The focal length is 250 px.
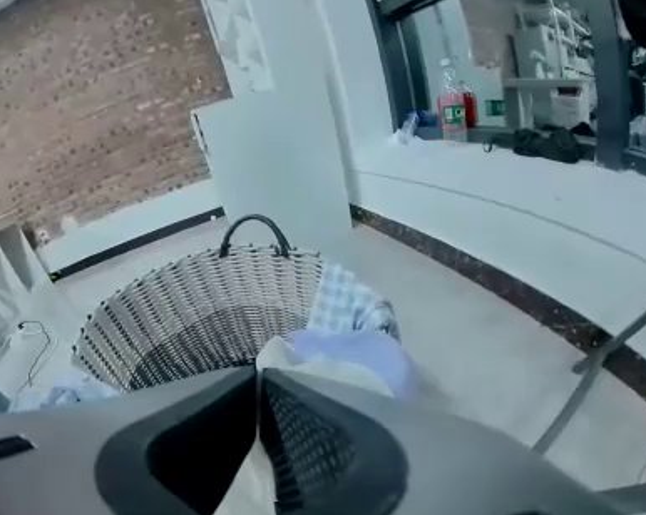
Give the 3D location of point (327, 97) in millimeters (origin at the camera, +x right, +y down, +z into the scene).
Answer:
(46, -719, 1047)

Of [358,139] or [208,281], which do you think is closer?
[208,281]

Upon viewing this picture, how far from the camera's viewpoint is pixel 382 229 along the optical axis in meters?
1.275

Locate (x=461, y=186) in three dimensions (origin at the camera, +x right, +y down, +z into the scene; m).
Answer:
(0.437, -0.213, 0.763)

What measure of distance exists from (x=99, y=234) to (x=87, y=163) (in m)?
0.641

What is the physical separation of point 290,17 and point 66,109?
6.267 feet

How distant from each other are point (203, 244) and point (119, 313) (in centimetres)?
135.6

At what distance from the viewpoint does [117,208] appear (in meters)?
1.680

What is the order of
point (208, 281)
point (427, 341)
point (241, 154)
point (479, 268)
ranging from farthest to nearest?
point (241, 154), point (479, 268), point (427, 341), point (208, 281)

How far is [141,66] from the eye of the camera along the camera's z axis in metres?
1.333

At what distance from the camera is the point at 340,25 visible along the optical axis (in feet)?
3.012

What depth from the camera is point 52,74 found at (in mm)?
978

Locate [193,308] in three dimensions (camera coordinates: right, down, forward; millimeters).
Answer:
(-262, 109, 472)

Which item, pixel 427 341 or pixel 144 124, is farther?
pixel 144 124

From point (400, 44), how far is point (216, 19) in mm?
1204

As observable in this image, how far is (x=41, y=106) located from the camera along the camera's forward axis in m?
1.026

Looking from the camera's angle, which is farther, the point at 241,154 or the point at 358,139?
the point at 358,139

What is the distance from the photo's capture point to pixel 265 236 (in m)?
1.175

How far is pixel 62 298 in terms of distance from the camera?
1280 mm

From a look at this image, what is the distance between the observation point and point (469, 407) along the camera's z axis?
53.4cm

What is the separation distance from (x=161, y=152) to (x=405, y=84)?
1.819 metres

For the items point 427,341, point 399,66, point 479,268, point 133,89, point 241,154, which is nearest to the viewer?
point 427,341

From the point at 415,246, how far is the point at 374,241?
0.204 m
